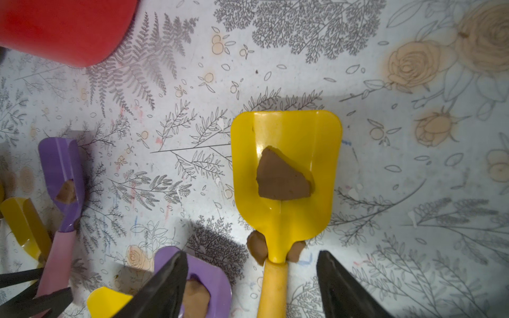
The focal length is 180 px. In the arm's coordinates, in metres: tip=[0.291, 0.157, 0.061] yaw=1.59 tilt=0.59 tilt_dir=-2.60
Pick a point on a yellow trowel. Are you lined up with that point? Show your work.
Yellow trowel: at (286, 132)
Going straight down, the gripper lands at: (271, 232)
Offset right in the picture ≈ 0.013 m
Offset up in the picture ≈ 0.068 m
Picture right, in the arm's axes = (cos(yaw), sin(yaw)) = (cos(1.59), sin(1.59)) = (-0.019, 1.000)
Picture up, in the arm's axes = (-sin(yaw), cos(yaw)) = (-1.000, -0.019)
Move = offset right × picture right + offset up × picture up = 0.013 × (-0.019, 1.000) + 0.068 × (-1.000, -0.019) = (-0.068, 0.012) m
Goal = tip + move = (0.291, 0.157) + (-0.068, 0.012) = (0.223, 0.169) m
Length of the move = √((-0.068)² + 0.012²) = 0.069 m
Lined up (within 0.02 m)? 0.069 ≥ 0.02, so no
